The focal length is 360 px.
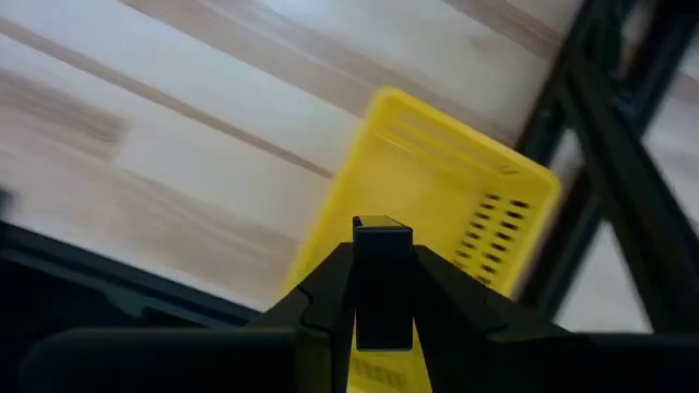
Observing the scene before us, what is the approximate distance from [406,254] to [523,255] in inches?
5.12

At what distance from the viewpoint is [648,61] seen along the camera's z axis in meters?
0.235

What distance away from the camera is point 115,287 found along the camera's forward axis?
216 mm

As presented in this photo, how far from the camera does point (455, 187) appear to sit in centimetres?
24.1

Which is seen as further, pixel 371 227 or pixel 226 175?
pixel 226 175

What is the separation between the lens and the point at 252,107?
216mm

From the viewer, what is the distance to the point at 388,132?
0.226 m

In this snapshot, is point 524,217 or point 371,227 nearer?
point 371,227

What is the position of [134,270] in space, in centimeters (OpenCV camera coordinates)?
(-13.3, 4.4, 21.8)

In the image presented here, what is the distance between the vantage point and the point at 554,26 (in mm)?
241

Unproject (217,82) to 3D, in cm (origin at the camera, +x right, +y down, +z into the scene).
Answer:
(-7.9, -6.9, 21.1)

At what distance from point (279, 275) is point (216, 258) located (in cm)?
4.1

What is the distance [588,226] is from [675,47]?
131 mm

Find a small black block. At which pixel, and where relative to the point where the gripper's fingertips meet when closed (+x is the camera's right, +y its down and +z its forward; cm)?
(381, 272), offset (-0.2, 0.2, -1.3)

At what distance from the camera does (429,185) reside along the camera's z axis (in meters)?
0.238

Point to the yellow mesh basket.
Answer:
(438, 207)

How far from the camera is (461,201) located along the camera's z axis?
0.793ft

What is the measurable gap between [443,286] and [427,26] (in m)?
0.200

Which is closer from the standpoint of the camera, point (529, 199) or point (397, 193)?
point (529, 199)
